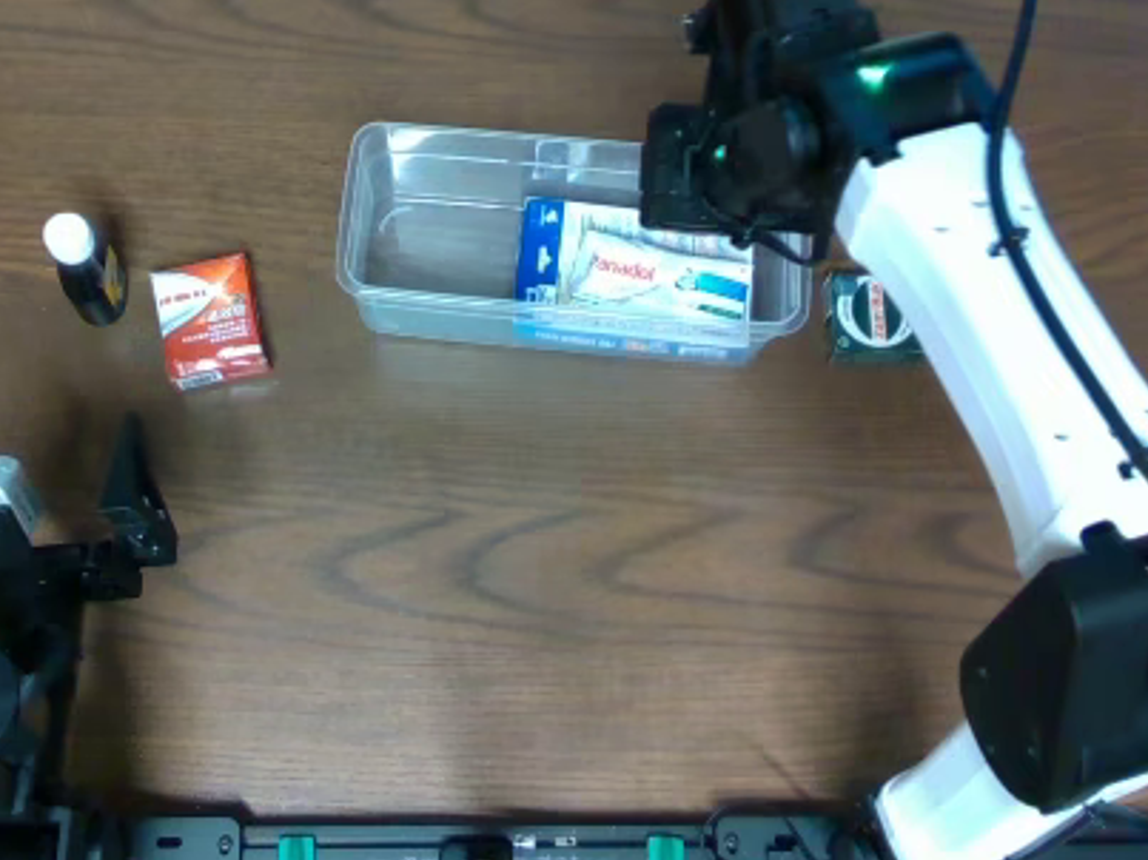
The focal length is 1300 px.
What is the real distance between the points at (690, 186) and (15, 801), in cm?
46.9
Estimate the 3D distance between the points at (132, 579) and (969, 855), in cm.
44.5
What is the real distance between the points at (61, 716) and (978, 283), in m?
0.485
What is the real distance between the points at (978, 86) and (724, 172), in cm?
15.7
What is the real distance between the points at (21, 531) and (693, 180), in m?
0.413
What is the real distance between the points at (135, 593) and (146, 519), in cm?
5.5
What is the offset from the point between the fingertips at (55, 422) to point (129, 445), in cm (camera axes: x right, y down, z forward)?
5.1, 1.1, -3.6
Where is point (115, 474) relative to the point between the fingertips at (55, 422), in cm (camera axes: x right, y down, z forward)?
4.6, 2.6, -5.2
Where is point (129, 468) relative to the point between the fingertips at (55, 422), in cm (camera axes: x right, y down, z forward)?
5.4, 2.3, -5.1
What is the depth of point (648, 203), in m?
0.711
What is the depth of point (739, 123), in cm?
67.2
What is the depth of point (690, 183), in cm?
71.5
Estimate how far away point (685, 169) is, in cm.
71.4
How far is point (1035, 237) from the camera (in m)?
0.498
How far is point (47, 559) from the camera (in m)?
0.687
